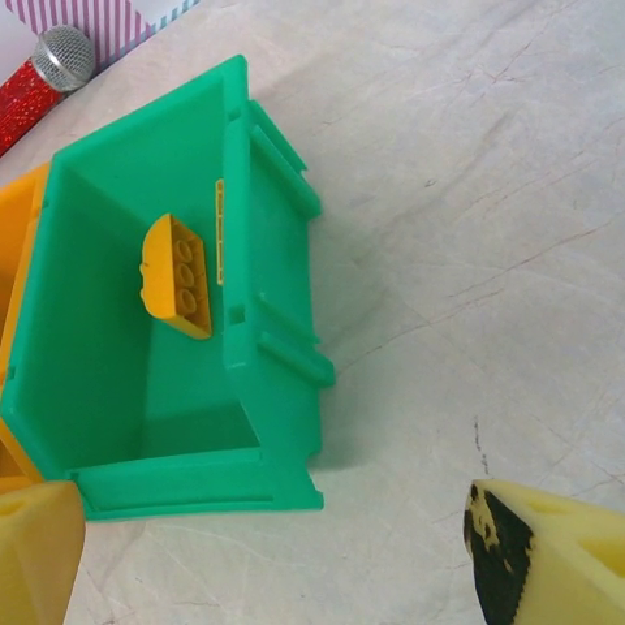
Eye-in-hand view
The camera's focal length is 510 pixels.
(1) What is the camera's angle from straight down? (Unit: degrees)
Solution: 34
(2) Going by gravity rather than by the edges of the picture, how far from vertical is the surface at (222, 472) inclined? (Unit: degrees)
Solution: 43
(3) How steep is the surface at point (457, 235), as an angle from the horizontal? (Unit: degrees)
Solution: 0
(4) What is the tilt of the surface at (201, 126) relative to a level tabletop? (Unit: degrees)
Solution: 85
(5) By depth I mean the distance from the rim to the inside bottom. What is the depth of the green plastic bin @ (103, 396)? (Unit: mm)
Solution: 76
